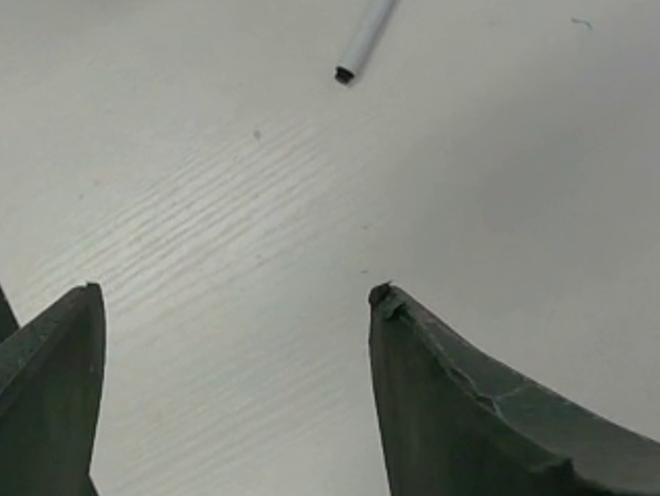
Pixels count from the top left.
Give me the range from the camera to pixel (438,294). Tell me briefly.

From the lens, pixel (438,294) is about 14.7 inches away.

What is the depth value of pixel (153,40)? Tell me briefly.

The camera sees pixel (153,40) at a depth of 16.0 inches.

If I'm looking through this camera, how far away is pixel (298,44)? Tell me briefly.

Pixel (298,44) is at a depth of 15.6 inches.

Find the distance between pixel (84,190) and the camera. Tell me briefly.

The depth of pixel (84,190) is 15.7 inches.

what depth is pixel (202,155) at
Tell me briefly.

From where the picture was taken, pixel (202,155) is about 15.5 inches away.

Tell me how far into the scene pixel (236,46) sits, measured from the camera. Tell me briefly.

From the viewpoint of this photo, pixel (236,46) is 15.8 inches away.

the depth at pixel (107,26)? Tell me briefly.

Along the camera's viewing axis, pixel (107,26) is 16.2 inches out.

Tell me the distance between pixel (202,155) and pixel (438,294). Tell me briefly.

Measured in 3D, the distance from pixel (202,155) to pixel (438,294) is 5.1 inches.

